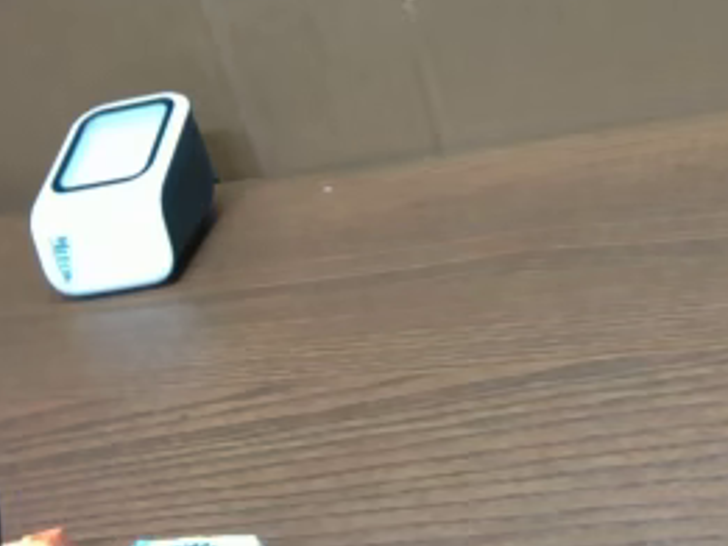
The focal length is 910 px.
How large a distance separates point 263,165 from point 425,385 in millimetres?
328

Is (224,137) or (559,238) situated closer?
(559,238)

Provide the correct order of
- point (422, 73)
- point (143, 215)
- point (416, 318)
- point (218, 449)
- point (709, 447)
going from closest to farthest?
point (709, 447) → point (218, 449) → point (416, 318) → point (143, 215) → point (422, 73)

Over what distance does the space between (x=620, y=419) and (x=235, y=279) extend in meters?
0.28

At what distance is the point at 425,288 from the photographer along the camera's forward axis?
49.4 cm

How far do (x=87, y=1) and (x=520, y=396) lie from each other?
1.504 ft

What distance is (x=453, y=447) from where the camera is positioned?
382mm

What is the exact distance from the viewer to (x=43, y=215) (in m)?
0.58

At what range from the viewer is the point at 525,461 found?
1.185 feet

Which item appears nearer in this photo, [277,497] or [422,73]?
[277,497]

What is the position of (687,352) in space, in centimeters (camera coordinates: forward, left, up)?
(38.6, -14.1, -3.5)

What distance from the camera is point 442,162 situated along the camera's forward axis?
0.63 meters

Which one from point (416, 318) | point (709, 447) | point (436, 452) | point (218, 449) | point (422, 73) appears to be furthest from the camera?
point (422, 73)

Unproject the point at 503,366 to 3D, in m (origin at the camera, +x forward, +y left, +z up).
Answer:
(0.417, -0.065, -0.042)

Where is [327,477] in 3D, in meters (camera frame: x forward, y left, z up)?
(0.389, 0.014, -0.084)

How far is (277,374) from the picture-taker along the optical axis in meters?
0.47

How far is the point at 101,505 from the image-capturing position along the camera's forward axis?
0.42 meters

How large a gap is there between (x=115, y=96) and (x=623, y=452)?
505mm

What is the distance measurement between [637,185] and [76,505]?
0.34m

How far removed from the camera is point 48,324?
0.58m

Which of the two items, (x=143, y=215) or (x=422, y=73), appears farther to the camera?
(x=422, y=73)

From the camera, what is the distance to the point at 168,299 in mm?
567

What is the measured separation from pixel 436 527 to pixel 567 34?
358 mm
